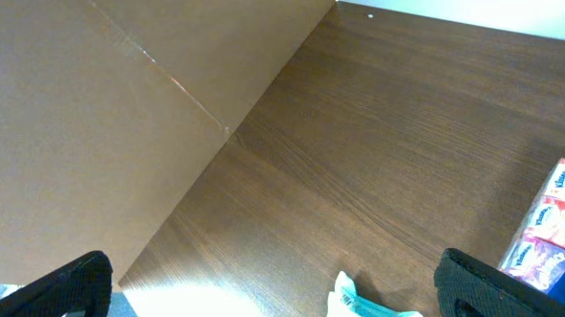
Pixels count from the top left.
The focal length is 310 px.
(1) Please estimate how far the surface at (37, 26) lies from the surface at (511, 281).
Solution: 51.6 cm
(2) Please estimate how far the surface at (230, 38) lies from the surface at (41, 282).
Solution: 58.3 cm
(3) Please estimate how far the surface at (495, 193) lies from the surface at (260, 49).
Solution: 49.7 cm
